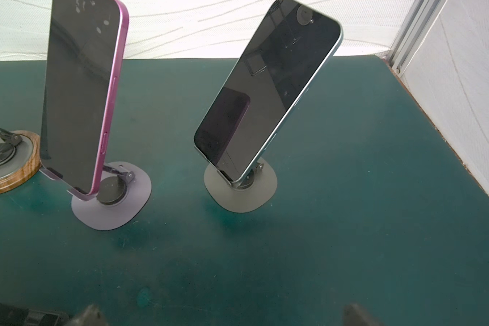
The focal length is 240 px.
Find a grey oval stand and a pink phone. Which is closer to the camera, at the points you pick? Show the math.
Grey oval stand: at (241, 199), depth ≈ 27.5 cm
Pink phone: at (89, 24), depth ≈ 17.4 cm
Compare the depths: 17.4 < 27.5
Closer: pink phone
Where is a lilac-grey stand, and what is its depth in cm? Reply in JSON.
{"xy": [106, 210], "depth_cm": 26.6}
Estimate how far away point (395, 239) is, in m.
0.25
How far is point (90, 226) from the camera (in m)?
0.26
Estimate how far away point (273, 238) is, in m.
0.25
